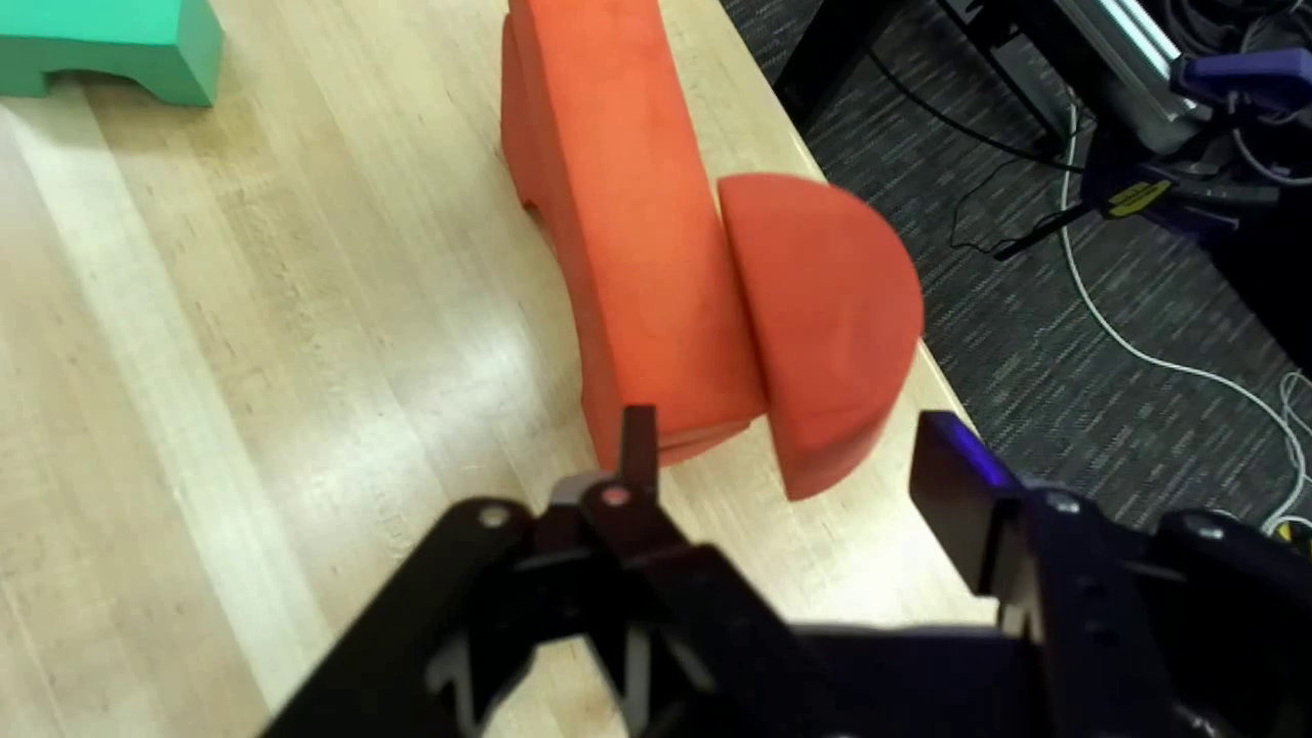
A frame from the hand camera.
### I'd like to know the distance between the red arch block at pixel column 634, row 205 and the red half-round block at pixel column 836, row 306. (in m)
Around 0.058 m.

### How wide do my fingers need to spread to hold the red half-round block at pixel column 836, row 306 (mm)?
43 mm or so.

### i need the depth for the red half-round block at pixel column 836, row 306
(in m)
Roughly 0.184 m.

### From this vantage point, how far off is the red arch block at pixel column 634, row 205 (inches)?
Its depth is about 7.7 in.

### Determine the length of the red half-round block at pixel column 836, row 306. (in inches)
It measures roughly 2.9 in.

